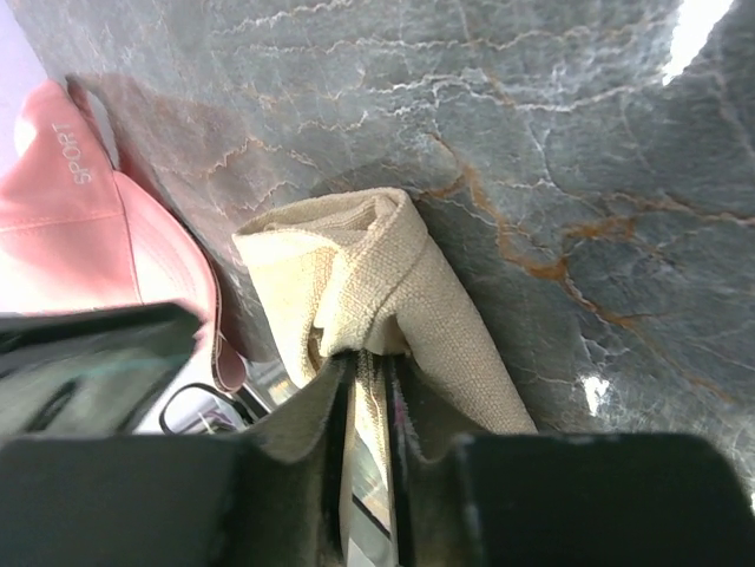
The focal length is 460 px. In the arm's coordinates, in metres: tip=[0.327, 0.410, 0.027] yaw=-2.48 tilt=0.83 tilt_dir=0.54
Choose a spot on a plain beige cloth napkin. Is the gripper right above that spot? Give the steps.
Plain beige cloth napkin: at (349, 272)
Where the gripper would land: (400, 326)
Error right in the picture: about 0.006 m (measured in the arm's xy plane; from this camera angle, the point appears left of the landing spot)
Error up in the picture: about 0.045 m
Picture right, in the arm's axes = (cos(yaw), sin(yaw)) = (cos(-2.48), sin(-2.48)) = (-0.789, -0.614)
Picture up, in the arm's axes = (-sin(yaw), cos(yaw)) = (0.614, -0.789)
Move = error right * picture right + error up * picture up = 0.006 * (-0.789, -0.614) + 0.045 * (0.614, -0.789) = (0.023, -0.039) m
Goal = tip + move = (0.327, 0.410) + (0.023, -0.039) = (0.350, 0.371) m
Distance to move = sqrt(0.023^2 + (-0.039)^2) = 0.045 m
Lined up (within 0.02 m)? 0.045 >= 0.02, so no
